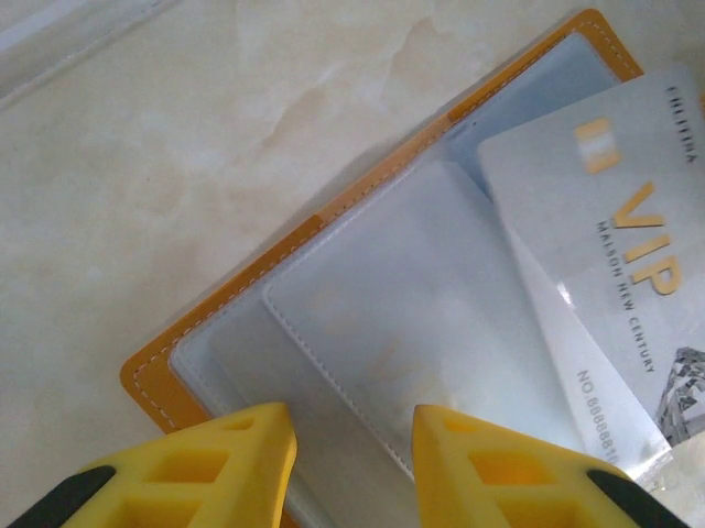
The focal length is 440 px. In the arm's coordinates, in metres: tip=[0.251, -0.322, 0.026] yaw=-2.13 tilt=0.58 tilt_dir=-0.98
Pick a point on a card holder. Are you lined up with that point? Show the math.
Card holder: at (246, 347)
Where the gripper would land: (341, 417)
Gap right in the picture ≈ -0.022 m
Gap up in the picture ≈ 0.016 m
Picture right, in the arm's axes = (cos(yaw), sin(yaw)) = (cos(-2.13), sin(-2.13)) = (-0.531, -0.848)
Picture up, in the arm's axes = (-sin(yaw), cos(yaw)) = (0.848, -0.531)
Move = gap right × picture right + gap up × picture up = -0.022 × (-0.531, -0.848) + 0.016 × (0.848, -0.531) = (0.025, 0.010) m
Goal = tip + move = (0.251, -0.322) + (0.025, 0.010) = (0.276, -0.312) m
Distance to move = √(0.025² + 0.010²) = 0.027 m
Lined up (within 0.02 m)? 0.027 ≥ 0.02, so no
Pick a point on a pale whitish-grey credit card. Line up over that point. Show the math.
Pale whitish-grey credit card: at (598, 180)
Where the gripper would land: (341, 417)
Gap right in the picture ≈ 0.057 m
Gap up in the picture ≈ 0.056 m
Picture right, in the arm's axes = (cos(yaw), sin(yaw)) = (cos(-2.13), sin(-2.13)) = (-0.531, -0.848)
Picture up, in the arm's axes = (-sin(yaw), cos(yaw)) = (0.848, -0.531)
Move = gap right × picture right + gap up × picture up = 0.057 × (-0.531, -0.848) + 0.056 × (0.848, -0.531) = (0.017, -0.078) m
Goal = tip + move = (0.251, -0.322) + (0.017, -0.078) = (0.268, -0.400) m
Distance to move = √(0.017² + (-0.078)²) = 0.080 m
Already lined up (within 0.02 m)? 0.080 ≥ 0.02, so no
